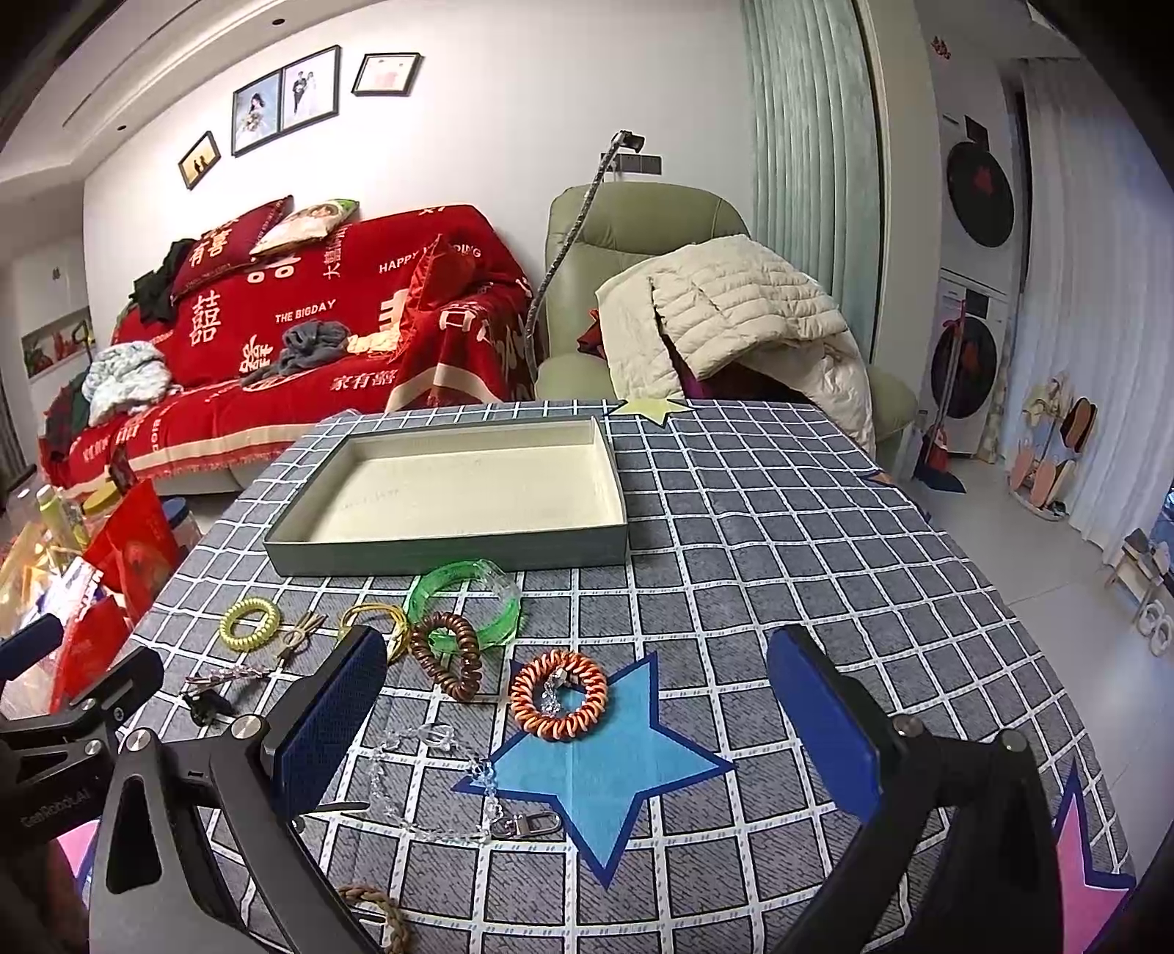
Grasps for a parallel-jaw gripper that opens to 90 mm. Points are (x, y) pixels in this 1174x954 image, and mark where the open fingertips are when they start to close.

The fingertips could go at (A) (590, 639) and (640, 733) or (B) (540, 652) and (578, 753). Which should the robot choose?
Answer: B

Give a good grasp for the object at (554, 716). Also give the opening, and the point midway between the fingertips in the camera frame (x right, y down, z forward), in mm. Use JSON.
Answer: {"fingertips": [[495, 738], [616, 659]], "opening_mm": 84, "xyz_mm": [-8, 108, 231]}

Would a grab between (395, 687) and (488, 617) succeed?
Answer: Yes

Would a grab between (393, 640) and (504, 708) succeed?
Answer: Yes

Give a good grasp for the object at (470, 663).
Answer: [[415, 680], [481, 633]]

